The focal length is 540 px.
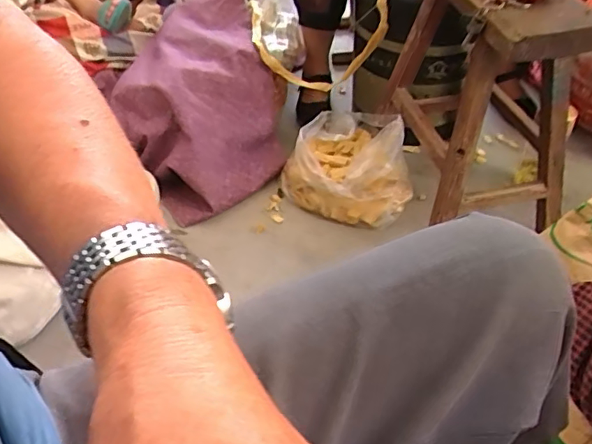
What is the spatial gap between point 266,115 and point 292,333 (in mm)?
867

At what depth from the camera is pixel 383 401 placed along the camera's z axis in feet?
1.026

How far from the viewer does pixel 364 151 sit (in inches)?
42.25

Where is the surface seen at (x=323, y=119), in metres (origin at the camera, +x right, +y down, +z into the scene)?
(0.059, -0.217, 1.142)

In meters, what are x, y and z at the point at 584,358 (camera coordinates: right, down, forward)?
(0.327, 0.155, 0.609)

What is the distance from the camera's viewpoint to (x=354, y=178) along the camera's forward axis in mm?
1026

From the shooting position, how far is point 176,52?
117.7 centimetres

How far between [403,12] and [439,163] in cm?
34.1

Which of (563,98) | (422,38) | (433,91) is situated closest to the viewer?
(563,98)

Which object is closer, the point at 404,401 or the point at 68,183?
the point at 68,183

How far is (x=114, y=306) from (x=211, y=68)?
1.022 m

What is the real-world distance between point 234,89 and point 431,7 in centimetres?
41.4

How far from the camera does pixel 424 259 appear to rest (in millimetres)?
337

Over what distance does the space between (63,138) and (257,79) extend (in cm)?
92.9

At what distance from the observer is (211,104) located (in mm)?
1100

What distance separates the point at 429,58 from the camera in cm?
109.0

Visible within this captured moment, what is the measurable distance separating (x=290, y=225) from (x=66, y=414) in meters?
0.768

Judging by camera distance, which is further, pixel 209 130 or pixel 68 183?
pixel 209 130

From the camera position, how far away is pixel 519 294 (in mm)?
320

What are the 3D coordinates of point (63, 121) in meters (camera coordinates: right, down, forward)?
(-0.102, -0.044, 0.236)

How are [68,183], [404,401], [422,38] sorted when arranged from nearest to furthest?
[68,183]
[404,401]
[422,38]

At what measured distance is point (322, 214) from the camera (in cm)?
107.9
